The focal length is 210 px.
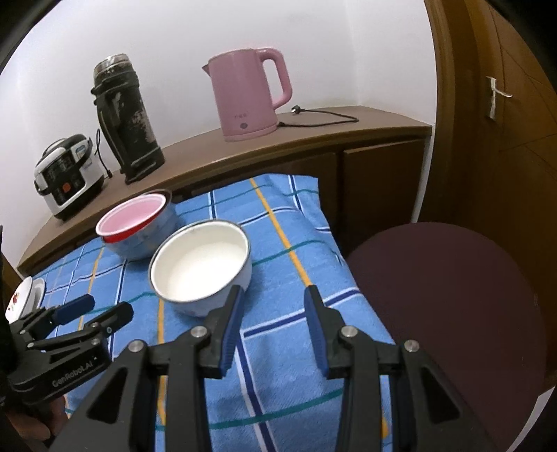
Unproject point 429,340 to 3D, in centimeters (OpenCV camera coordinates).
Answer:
(23.3, 15.2, 22.6)

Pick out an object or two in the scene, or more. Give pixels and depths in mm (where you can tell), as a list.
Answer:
- dark round stool (449, 306): 253 mm
- white bowl (202, 264): 231 mm
- wooden door (497, 104)

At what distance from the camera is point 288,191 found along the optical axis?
1.246ft

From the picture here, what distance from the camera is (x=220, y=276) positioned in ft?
0.74

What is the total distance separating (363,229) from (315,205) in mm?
319

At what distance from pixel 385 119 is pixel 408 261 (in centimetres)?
42.7

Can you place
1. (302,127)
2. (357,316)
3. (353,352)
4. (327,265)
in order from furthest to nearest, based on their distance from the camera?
(302,127) → (327,265) → (357,316) → (353,352)

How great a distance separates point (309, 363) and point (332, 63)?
93.6 cm

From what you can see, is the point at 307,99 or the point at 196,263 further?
the point at 307,99

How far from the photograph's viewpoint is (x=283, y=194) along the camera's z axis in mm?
379

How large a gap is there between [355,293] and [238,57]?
508 millimetres

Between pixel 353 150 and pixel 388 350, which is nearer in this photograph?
pixel 388 350

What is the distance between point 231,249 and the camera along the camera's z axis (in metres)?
0.23

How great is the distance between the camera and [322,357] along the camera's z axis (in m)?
0.07

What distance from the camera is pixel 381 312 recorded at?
0.28 m

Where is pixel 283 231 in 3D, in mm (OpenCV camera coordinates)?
(14, -9, 265)

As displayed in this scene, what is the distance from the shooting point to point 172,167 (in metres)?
0.42

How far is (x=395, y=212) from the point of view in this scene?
61.7cm
